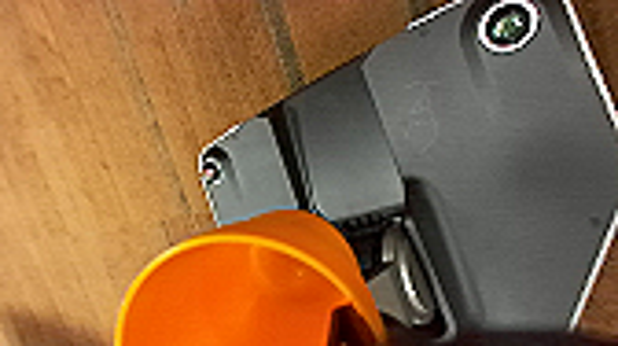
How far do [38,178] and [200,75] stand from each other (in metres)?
1.49

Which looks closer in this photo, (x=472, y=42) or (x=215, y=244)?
(x=215, y=244)

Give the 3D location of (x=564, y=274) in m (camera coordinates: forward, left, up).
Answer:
(0.382, -0.294, -0.117)

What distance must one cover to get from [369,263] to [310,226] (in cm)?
28.8

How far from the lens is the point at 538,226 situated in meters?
0.39

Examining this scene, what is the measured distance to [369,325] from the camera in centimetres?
11.2

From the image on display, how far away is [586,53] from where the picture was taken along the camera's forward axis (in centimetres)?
33.6

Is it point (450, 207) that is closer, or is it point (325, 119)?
point (450, 207)

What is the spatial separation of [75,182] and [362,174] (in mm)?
1648

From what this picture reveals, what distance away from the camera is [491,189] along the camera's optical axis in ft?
1.34

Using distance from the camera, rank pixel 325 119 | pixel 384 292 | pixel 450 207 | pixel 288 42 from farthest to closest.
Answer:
1. pixel 288 42
2. pixel 325 119
3. pixel 450 207
4. pixel 384 292

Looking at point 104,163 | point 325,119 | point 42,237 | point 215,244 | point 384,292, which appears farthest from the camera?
point 42,237

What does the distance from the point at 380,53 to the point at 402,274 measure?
28.5 cm

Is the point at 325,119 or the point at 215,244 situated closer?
the point at 215,244

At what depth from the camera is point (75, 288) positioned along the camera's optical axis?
2.03m

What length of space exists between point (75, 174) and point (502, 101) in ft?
5.98

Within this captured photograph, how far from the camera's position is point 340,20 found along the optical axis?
73.3cm

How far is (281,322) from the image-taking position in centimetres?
16.3

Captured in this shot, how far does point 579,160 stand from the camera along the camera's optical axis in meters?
0.36

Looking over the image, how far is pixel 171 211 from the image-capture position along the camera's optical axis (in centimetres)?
128.1

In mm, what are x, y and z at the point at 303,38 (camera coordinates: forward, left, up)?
(787, 12, 318)

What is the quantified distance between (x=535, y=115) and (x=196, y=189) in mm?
1022

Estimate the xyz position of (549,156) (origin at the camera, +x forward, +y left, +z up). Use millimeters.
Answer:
(374, -271, 19)
